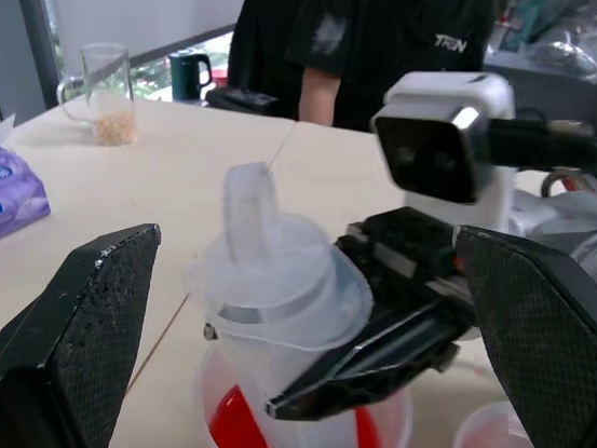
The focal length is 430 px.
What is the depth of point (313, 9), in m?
0.90
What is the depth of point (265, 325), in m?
0.12
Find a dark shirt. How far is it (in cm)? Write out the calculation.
Pixel: (376, 23)
Endpoints: (292, 38), (488, 38)
Size in pixels = 488 - 292 = 196 px
Real size ≈ 42.9 cm
Depth = focal length · real size / size in pixels = 430 · 42.9 / 196 = 94.1 cm
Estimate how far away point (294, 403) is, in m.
0.12
